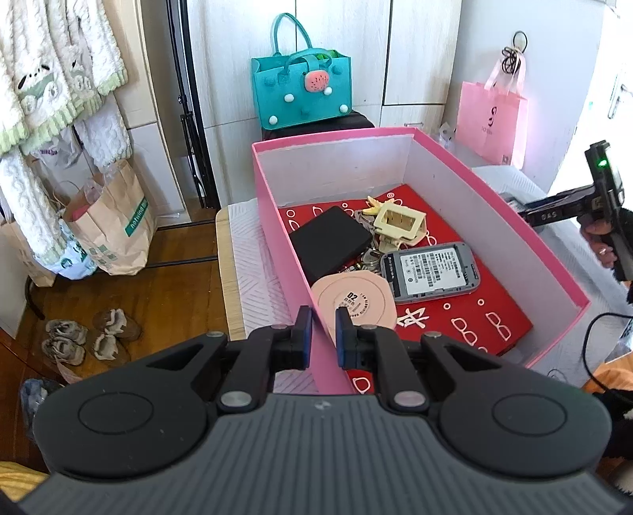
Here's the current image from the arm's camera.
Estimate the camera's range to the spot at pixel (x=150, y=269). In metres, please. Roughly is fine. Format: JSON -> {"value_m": 1.15}
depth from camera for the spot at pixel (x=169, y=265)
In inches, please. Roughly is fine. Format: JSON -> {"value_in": 46}
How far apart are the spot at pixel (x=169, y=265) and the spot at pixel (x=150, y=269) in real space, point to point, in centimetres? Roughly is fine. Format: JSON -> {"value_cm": 11}
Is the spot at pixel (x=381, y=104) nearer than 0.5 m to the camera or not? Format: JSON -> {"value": false}
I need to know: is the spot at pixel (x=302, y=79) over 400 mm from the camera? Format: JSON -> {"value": true}
